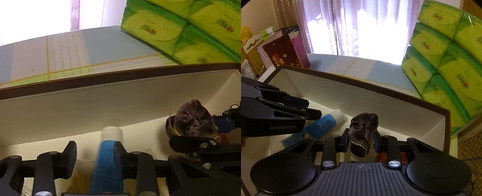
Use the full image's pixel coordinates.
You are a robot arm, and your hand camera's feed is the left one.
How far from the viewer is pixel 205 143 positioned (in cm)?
14.7

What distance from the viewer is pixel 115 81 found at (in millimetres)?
156

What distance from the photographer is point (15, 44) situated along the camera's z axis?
30.9 cm

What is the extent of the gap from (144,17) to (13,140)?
0.318 m

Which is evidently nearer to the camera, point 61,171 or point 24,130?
point 61,171

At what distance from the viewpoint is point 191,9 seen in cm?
27.2

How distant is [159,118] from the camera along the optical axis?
0.880ft

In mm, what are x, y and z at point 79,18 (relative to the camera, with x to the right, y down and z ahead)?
(-280, -574, 1162)

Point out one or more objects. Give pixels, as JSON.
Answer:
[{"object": "white cap", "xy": [112, 134]}]

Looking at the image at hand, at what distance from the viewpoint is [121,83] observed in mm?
160

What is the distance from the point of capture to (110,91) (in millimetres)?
165

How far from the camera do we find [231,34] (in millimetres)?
252

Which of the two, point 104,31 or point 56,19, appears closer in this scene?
point 104,31

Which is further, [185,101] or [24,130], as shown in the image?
[185,101]

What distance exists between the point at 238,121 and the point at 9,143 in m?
0.275

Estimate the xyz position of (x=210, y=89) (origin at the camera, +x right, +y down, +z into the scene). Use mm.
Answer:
(133, -13, 239)

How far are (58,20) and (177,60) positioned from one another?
1064 millimetres

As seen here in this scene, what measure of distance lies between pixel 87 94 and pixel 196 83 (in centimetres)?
13.6
